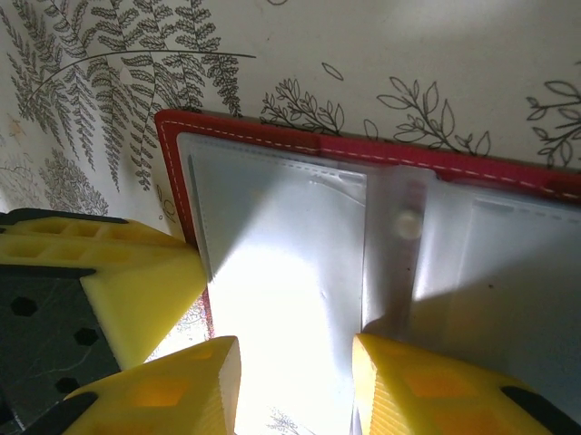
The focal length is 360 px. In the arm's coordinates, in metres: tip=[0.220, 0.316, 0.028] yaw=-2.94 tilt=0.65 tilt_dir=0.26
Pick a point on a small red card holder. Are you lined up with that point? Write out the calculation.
Small red card holder: at (554, 185)
Where the gripper would land if lowered straight down: (330, 316)
Error right in the image ≈ 0.042 m
Error up in the image ≈ 0.051 m
Image right, in the arm's axes = (cos(yaw), sin(yaw)) = (cos(-2.94), sin(-2.94)) = (-0.980, -0.200)
Image up, in the arm's axes = (-sin(yaw), cos(yaw)) = (0.200, -0.980)
Move = error right × image right + error up × image up = 0.042 × (-0.980, -0.200) + 0.051 × (0.200, -0.980) = (-0.031, -0.058) m
New position = tip + move = (0.220, 0.316) + (-0.031, -0.058) = (0.189, 0.258) m
Distance to move = √((-0.031)² + (-0.058)²) = 0.066 m
Lined up (within 0.02 m)? 0.066 ≥ 0.02, so no
